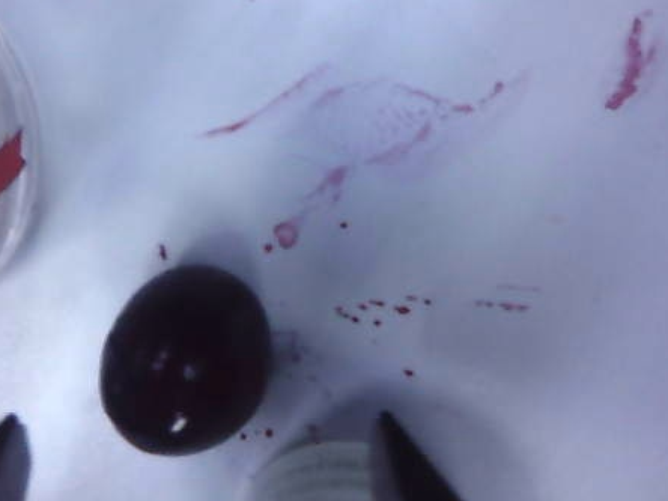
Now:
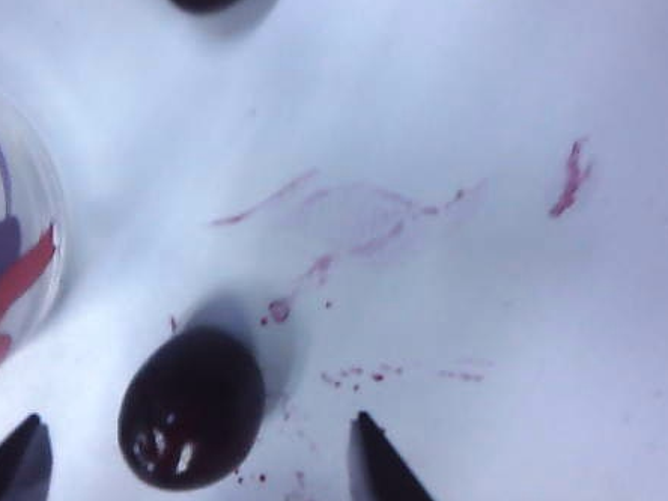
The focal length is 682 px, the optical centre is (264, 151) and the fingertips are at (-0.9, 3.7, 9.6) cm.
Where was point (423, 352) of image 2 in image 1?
[456, 280]
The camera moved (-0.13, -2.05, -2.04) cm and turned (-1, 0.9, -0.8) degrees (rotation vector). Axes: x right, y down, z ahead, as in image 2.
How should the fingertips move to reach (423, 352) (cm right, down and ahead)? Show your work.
Match in image 1: (456, 280)
Lens distortion: small
Corrected for the turn = (456, 280) rotated by (1, -0.9, 0.8) degrees = (442, 270)
Parallax in y = 270 − 352 = -82 px
Pixels from centre = 270 − 151 = 119 px
Depth = (focal length × move down − pixels from centre × move ahead) ÷ parallax = (682 × (-2.05) − 119 × (-2.04)) ÷ (-82) = (-1398.1 − (-242.76)) ÷ (-82) = -1155.34 ÷ (-82) = 14.1 cm
Right of the camera = (x − centre x) × depth ÷ focal length = (423 − 264) × 14.1 ÷ 682 = 3.3 cm
Down from the camera = (y − centre y) × depth ÷ focal length = (352 − 151) × 14.1 ÷ 682 = 4.2 cm
From the fingertips = (right, down, depth) − fingertips = (3.3, 4.2, 14.1) − (-0.9, 3.7, 9.6) = (4.2, 0.5, 4.5) cm
Between the fingers? no
